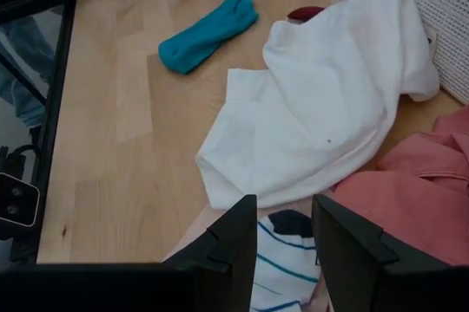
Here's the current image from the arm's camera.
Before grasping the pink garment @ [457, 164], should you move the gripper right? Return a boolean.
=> true
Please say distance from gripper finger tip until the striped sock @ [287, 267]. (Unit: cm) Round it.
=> approximately 10 cm
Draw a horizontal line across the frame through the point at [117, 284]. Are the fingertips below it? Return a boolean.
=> false
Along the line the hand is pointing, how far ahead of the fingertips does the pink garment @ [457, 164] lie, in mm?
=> approximately 88 mm
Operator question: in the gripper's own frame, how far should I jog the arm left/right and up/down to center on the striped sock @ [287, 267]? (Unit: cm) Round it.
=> right: 1 cm, down: 8 cm
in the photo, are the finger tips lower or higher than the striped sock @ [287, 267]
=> higher
